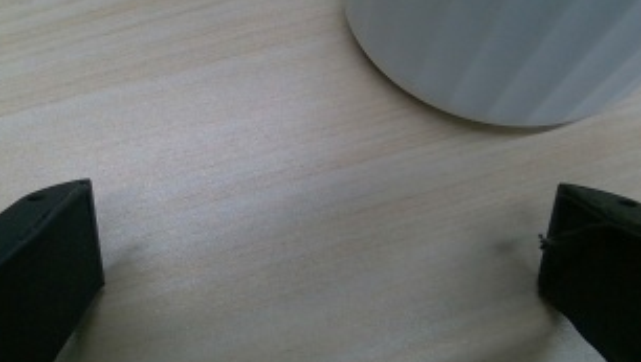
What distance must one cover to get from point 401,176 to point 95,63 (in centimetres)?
8.8

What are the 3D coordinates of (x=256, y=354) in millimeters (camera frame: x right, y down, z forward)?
(-13, 36, 93)

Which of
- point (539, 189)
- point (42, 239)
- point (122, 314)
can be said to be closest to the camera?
point (42, 239)

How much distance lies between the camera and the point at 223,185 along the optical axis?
0.108 m

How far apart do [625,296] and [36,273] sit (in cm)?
8.9

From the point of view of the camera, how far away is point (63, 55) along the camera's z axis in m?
0.120

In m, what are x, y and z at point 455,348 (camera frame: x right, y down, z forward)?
(0.028, 0.035, 0.097)

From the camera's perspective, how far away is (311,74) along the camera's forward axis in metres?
0.124

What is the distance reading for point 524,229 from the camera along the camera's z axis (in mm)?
110

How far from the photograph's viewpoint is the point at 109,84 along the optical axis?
11.8cm

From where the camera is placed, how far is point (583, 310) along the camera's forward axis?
0.082 m

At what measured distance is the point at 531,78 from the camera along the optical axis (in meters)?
0.101

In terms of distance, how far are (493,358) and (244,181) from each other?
0.066 m

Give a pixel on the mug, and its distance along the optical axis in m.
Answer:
[526, 19], 0.088 m

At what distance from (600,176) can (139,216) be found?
112mm

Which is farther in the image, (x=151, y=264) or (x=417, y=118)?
(x=417, y=118)

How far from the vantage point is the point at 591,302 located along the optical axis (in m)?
0.080

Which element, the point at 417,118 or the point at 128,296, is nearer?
the point at 128,296
